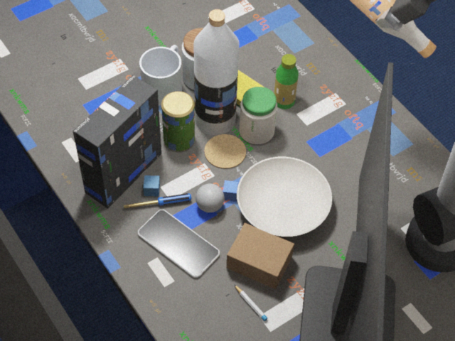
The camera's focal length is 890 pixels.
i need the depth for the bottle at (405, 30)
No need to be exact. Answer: 1.6m.
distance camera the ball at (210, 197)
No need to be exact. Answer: 1.7m.
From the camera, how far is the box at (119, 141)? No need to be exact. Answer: 1.7m.
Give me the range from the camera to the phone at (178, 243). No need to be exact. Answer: 1.7m.
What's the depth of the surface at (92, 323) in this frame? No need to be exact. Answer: 2.6m.
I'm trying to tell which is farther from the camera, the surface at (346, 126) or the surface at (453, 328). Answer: The surface at (346, 126).
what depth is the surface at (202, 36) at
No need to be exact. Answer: 1.7m.
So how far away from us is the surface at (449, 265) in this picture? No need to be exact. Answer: 1.7m.
